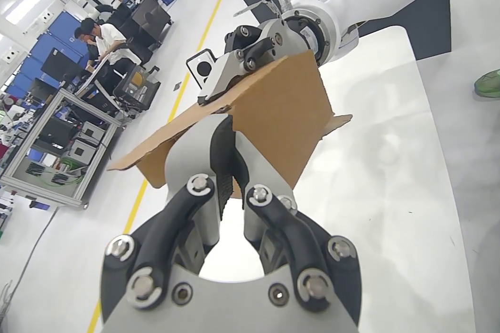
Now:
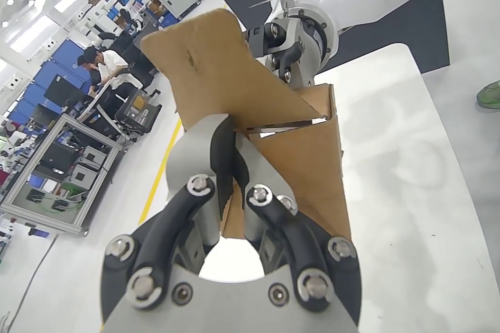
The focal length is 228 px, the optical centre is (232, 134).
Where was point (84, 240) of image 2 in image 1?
[84, 213]
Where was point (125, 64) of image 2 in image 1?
[123, 39]
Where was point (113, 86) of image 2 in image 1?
[111, 61]
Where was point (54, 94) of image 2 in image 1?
[51, 68]
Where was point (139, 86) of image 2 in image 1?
[137, 62]
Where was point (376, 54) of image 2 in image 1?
[374, 37]
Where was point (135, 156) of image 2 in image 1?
[133, 133]
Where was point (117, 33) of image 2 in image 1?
[115, 6]
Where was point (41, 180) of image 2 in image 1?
[41, 154]
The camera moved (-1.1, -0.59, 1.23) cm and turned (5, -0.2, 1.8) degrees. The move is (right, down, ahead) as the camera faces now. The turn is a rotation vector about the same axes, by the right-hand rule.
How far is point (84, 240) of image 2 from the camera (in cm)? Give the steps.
Same point in image 1: (84, 213)
Lens distortion: too large to triangulate
Depth by eye ≈ 242.4 cm
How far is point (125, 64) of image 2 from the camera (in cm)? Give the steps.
Same point in image 1: (123, 39)
Lens distortion: small
Corrected for the turn = (123, 39) rotated by (-5, 0.2, -1.8) degrees = (125, 65)
Parallax in y = 65 - 64 = 1 px, too small to triangulate
Depth by eye ≈ 293.7 cm
